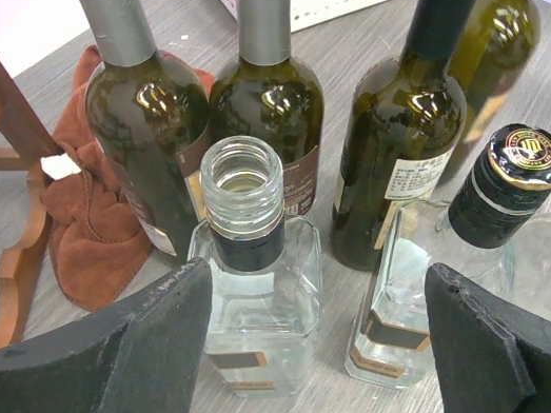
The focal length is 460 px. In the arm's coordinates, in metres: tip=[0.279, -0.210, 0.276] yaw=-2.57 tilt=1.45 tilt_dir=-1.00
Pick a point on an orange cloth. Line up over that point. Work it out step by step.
Orange cloth: at (99, 248)
Going straight down, the gripper lands at: (311, 348)
Offset right in the image ≈ -0.184 m
Offset up in the image ≈ 0.123 m
Image right, in the arm's axes = (cos(yaw), sin(yaw)) = (cos(-2.57), sin(-2.57)) = (-0.841, -0.541)
Image up, in the arm's axes = (-sin(yaw), cos(yaw)) = (0.541, -0.841)
Move = offset right · image right + offset up · image up = -0.184 · (-0.841, -0.541) + 0.123 · (0.541, -0.841) = (0.221, -0.004) m
Target = tip + move = (0.279, -0.210) + (0.221, -0.004) = (0.500, -0.214) m
Length of the move = √(0.221² + (-0.004)²) = 0.221 m
Lined up before moving (within 0.02 m)? 0.221 ≥ 0.02, so no
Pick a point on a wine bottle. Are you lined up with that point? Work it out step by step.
Wine bottle: at (267, 100)
Going straight down, the gripper lands at: (311, 348)
Offset right in the image ≈ -0.029 m
Offset up in the image ≈ 0.133 m
Image right, in the arm's axes = (cos(yaw), sin(yaw)) = (cos(-2.57), sin(-2.57)) = (-0.841, -0.541)
Image up, in the arm's axes = (-sin(yaw), cos(yaw)) = (0.541, -0.841)
Move = offset right · image right + offset up · image up = -0.029 · (-0.841, -0.541) + 0.133 · (0.541, -0.841) = (0.096, -0.096) m
Target = tip + move = (0.279, -0.210) + (0.096, -0.096) = (0.375, -0.306) m
Length of the move = √(0.096² + (-0.096)²) = 0.136 m
Lined up (within 0.02 m)? 0.136 ≥ 0.02, so no
